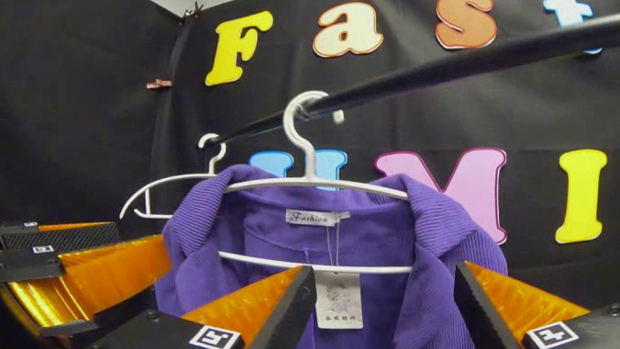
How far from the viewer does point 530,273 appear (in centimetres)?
53.5

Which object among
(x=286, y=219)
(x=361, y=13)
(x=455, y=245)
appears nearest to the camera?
(x=455, y=245)

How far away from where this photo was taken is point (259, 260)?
0.933 feet

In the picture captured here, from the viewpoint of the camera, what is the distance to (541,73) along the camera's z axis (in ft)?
1.80

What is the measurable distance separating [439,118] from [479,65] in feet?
1.94

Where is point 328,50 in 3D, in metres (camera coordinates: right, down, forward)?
(0.042, -0.409, 0.796)

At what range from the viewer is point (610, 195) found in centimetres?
44.6

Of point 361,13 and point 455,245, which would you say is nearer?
point 455,245

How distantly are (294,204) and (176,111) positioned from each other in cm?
93.2

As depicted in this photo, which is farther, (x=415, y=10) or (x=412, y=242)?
(x=415, y=10)

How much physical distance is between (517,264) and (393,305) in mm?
520

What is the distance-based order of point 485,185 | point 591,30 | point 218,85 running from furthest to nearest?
1. point 218,85
2. point 485,185
3. point 591,30

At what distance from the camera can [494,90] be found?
0.60m

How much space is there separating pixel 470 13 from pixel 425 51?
21.5 centimetres

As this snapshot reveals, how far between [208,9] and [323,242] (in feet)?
4.06

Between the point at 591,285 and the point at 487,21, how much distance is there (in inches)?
35.88

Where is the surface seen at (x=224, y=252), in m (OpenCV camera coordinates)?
(-0.091, 0.091, 0.286)

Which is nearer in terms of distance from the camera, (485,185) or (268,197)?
(268,197)

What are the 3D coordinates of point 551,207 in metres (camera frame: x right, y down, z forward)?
(0.562, 0.116, 0.525)

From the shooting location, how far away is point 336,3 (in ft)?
2.65

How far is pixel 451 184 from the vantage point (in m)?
0.63

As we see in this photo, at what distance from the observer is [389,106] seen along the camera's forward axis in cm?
71.3

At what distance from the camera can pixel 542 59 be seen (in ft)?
0.32
